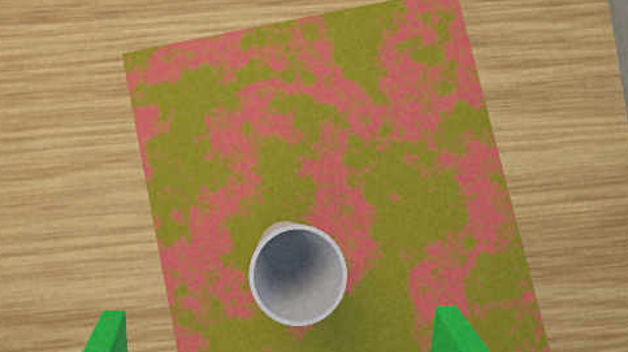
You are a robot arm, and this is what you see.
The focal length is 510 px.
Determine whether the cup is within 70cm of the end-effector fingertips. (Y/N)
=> Y
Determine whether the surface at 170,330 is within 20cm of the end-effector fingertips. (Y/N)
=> N
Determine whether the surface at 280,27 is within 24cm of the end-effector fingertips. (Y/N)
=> N
